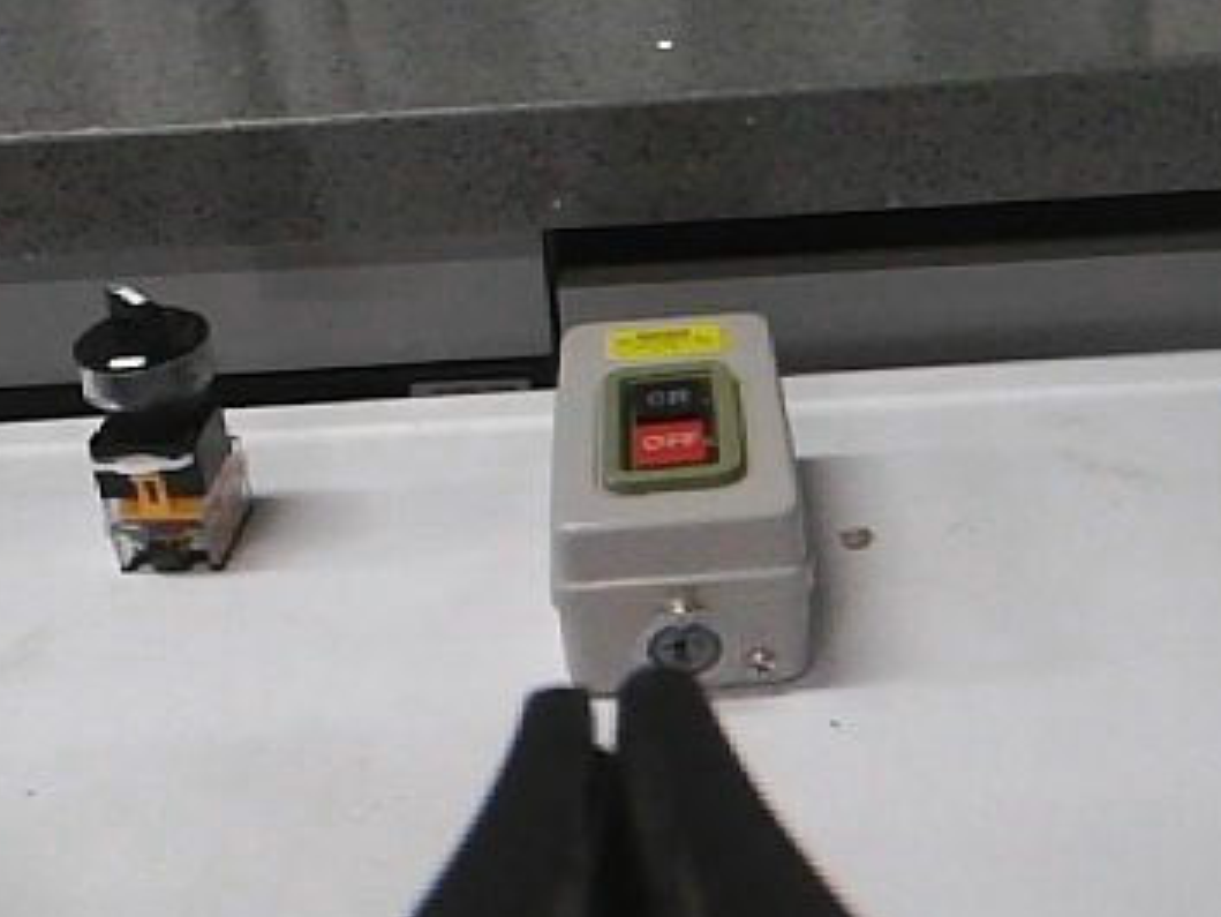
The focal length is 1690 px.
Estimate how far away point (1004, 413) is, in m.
0.48
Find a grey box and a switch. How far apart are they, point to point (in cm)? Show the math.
Grey box: at (686, 496), depth ≈ 37.1 cm
Switch: at (160, 437), depth ≈ 42.7 cm
Gap across the image ≈ 13.1 cm
Depth gap = 42.7 - 37.1 = 5.6 cm
Distance = √(gap across the image² + depth gap²) = √(13.1² + 5.6²) = 14.2 cm
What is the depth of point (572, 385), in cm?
42.2
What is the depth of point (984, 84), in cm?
45.9
